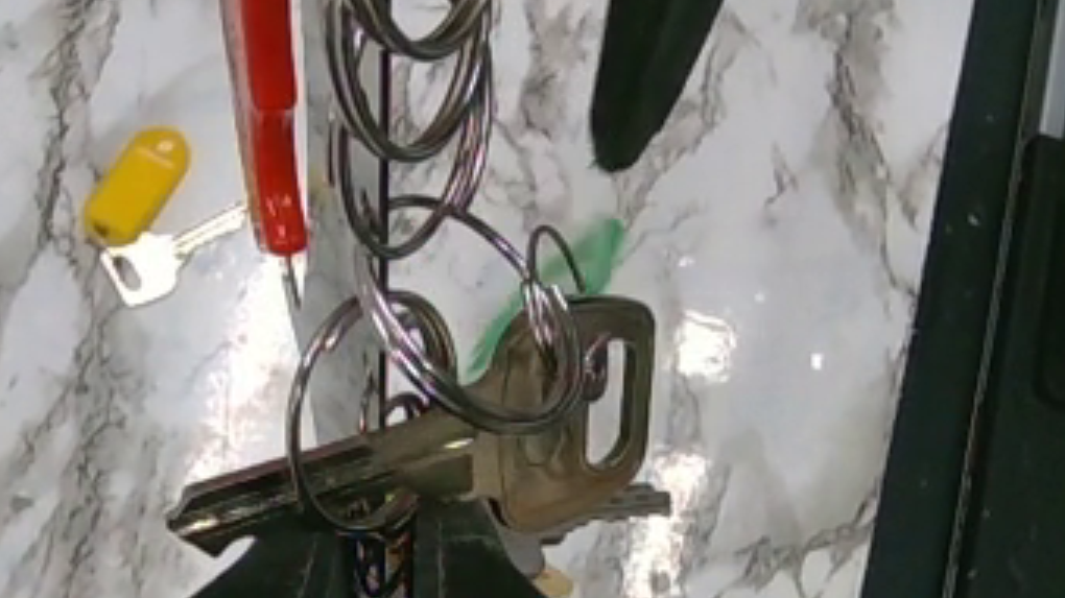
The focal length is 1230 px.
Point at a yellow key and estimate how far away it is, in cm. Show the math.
Location: (145, 176)
Opposite edges: (98, 240), (178, 133)
Span in the image = √((178 - 98)² + (240 - 133)²) = 134 px
Real span ≈ 4.8 cm
Depth = focal length × real span / span in the image = 1230 × 4.8 / 134 = 44.1 cm
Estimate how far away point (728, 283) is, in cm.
44.5
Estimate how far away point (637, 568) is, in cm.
41.0
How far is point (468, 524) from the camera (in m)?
0.120
